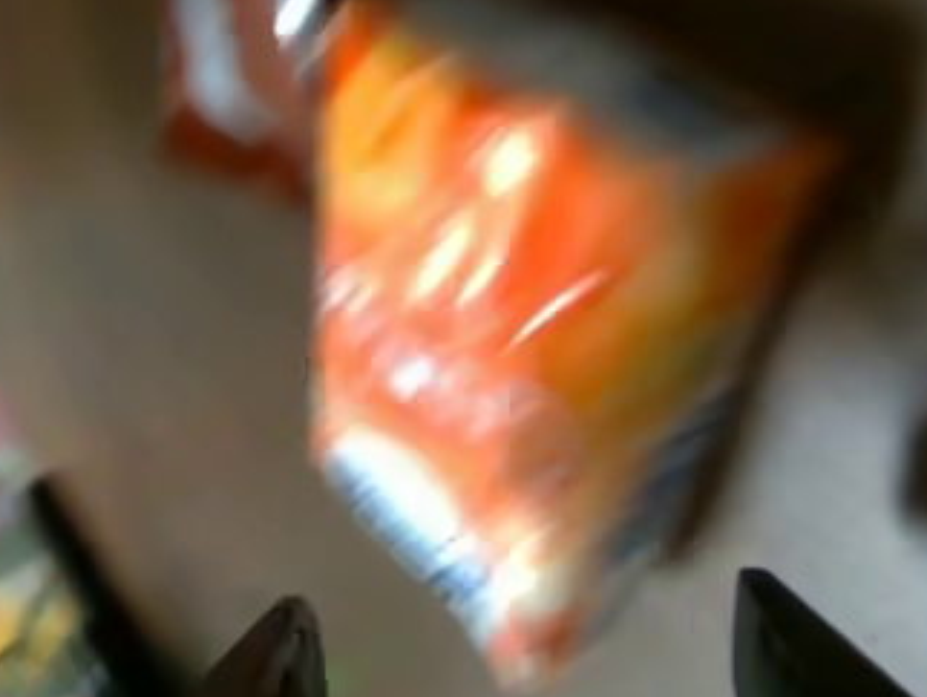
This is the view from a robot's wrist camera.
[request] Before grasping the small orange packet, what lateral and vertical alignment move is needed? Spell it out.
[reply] right one centimetre and up five centimetres
